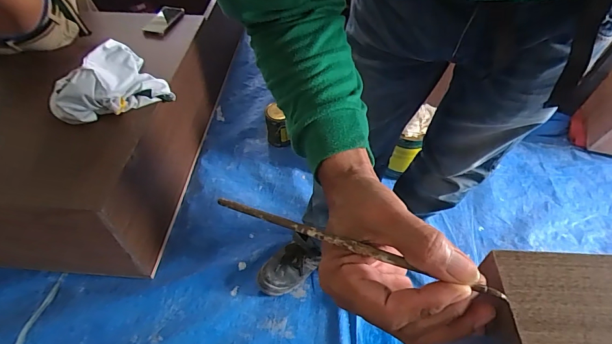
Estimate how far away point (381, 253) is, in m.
0.241
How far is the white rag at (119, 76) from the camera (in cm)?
98.6
